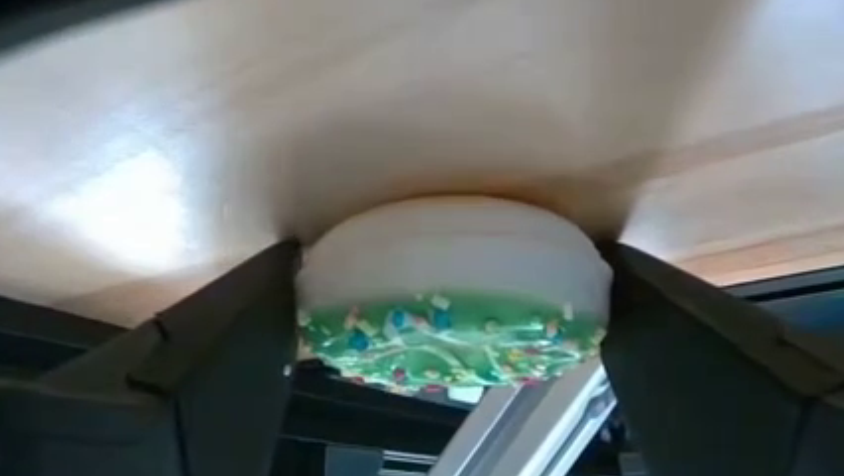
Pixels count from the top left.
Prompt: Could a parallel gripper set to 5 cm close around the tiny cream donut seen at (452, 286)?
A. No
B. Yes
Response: B

